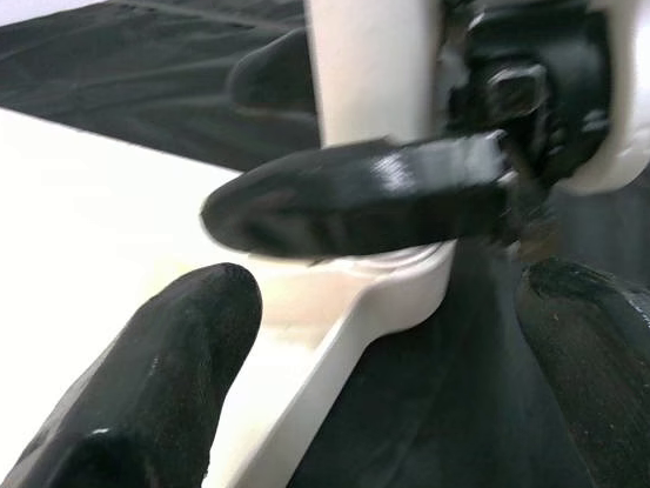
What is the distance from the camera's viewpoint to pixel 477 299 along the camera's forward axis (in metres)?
0.207

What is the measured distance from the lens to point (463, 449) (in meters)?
0.163

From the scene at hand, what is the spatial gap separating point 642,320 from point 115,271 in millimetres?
231

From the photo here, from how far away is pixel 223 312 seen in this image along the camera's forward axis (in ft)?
0.271

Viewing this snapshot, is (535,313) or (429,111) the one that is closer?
(535,313)

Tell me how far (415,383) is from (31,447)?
0.147 meters

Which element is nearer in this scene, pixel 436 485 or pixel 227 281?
pixel 227 281

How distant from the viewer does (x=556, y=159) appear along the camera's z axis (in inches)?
4.35

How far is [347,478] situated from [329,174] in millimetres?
116

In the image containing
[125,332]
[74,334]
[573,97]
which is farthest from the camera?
[74,334]

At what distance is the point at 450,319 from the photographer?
20.2 centimetres

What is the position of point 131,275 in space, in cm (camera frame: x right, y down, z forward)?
(-9.5, 1.6, 23.8)

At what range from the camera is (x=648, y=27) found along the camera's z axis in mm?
97

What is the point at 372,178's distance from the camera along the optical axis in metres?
0.092

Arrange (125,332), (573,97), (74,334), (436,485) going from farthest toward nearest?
(74,334), (436,485), (573,97), (125,332)

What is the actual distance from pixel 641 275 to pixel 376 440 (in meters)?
0.145

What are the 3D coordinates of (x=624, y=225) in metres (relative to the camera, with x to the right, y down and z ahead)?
(0.153, -0.010, 0.237)

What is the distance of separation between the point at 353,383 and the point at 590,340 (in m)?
0.127

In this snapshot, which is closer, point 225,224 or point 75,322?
point 225,224

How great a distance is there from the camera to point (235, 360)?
9.0 centimetres

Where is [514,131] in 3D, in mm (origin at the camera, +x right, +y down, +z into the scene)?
(45, -27, 111)

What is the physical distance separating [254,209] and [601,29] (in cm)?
8.5

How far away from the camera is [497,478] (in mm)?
153
